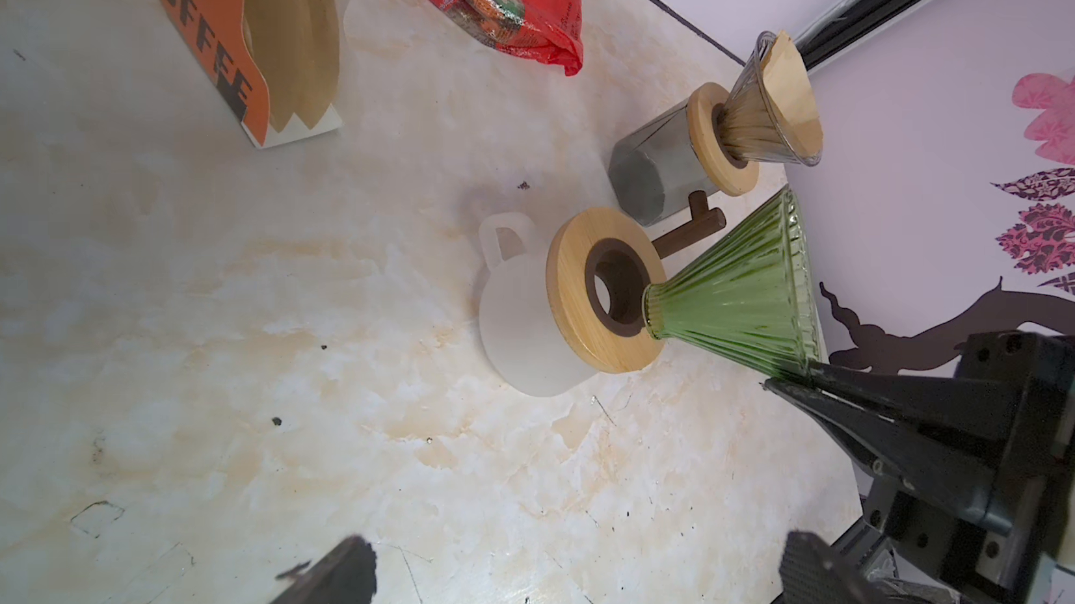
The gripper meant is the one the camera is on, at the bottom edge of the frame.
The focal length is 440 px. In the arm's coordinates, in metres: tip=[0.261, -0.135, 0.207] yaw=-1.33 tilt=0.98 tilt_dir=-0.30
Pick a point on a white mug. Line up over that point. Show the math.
White mug: pixel (518, 336)
Where the gripper would land: (351, 513)
Gap right in the image ≈ 0.072 m
Gap up in the image ≈ 0.097 m
Image right, in the arm's axes = (cos(yaw), sin(yaw)) = (cos(-1.33), sin(-1.33)) = (0.238, -0.971)
Image up, in the arm's axes = (-sin(yaw), cos(yaw)) = (0.971, 0.238)
Move = gap right * image right + gap up * image up = 0.072 * (0.238, -0.971) + 0.097 * (0.971, 0.238) = (0.111, -0.047) m
New position = tip + move = (0.261, -0.135) + (0.111, -0.047) = (0.372, -0.182) m
Distance to move = sqrt(0.111^2 + (-0.047)^2) = 0.121 m
Lined up to begin with (within 0.02 m)? 0.121 >= 0.02, so no
